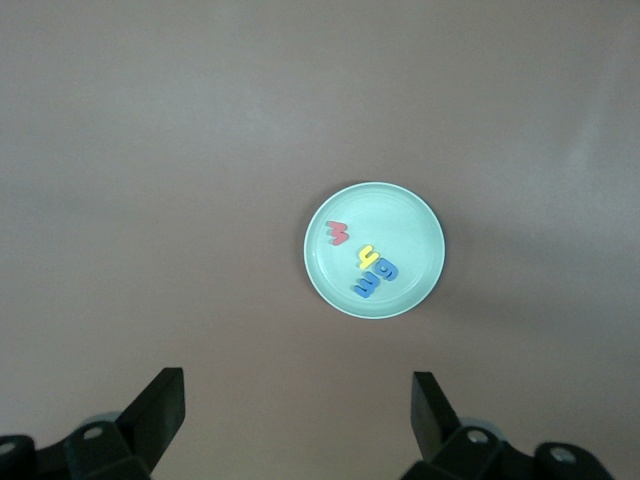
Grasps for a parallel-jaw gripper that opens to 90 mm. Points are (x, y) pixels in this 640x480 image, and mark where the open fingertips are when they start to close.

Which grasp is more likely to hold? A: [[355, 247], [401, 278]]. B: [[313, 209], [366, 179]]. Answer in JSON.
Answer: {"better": "A", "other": "finger_hits_object"}

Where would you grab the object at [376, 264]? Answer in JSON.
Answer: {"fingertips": [[351, 256], [384, 245]]}

